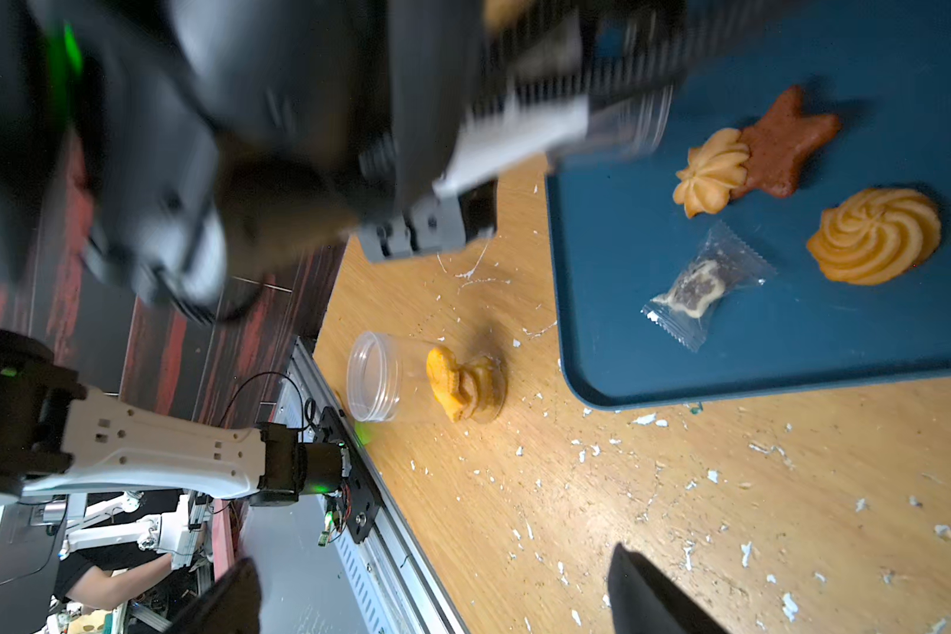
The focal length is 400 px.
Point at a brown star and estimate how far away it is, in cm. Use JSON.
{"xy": [787, 136], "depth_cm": 20.4}
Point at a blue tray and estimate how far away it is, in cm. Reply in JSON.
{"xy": [889, 65], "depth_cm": 18.7}
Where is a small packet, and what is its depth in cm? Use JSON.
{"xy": [728, 267], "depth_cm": 21.9}
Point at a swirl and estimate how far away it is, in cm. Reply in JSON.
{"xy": [712, 175], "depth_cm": 23.0}
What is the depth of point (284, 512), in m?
0.70
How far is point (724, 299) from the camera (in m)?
0.23
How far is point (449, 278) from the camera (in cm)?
43.6
